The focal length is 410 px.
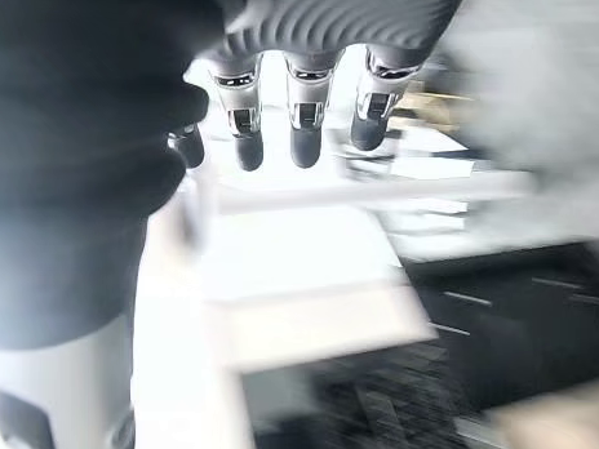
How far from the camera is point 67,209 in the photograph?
0.055 metres

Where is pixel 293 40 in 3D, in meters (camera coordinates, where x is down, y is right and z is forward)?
(-0.044, -0.002, 0.096)

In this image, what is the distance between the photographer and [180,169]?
0.234 feet

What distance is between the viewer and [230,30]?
8.1cm

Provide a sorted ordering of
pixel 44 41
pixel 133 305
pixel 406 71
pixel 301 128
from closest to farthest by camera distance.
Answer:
1. pixel 44 41
2. pixel 133 305
3. pixel 406 71
4. pixel 301 128

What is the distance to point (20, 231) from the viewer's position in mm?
53

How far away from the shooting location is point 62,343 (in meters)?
0.062

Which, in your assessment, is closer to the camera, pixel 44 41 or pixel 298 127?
pixel 44 41

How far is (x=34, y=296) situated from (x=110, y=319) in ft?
0.041

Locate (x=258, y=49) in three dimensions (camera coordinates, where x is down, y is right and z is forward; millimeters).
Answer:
(-44, -10, 100)

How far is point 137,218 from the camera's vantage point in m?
0.065

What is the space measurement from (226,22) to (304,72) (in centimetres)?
7.7

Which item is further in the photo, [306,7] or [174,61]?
[306,7]

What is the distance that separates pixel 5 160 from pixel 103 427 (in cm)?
4.8

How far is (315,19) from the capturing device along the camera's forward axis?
0.091 meters

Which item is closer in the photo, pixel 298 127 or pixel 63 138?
pixel 63 138

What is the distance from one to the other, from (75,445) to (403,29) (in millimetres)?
109

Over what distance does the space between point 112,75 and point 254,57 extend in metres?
0.074

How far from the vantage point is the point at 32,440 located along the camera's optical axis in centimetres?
6.4

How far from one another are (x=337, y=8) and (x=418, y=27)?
0.022 m

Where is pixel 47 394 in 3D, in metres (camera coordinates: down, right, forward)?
(0.027, -0.040, 0.063)

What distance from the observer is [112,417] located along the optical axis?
71mm

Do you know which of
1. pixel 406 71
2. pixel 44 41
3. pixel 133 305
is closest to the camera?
pixel 44 41
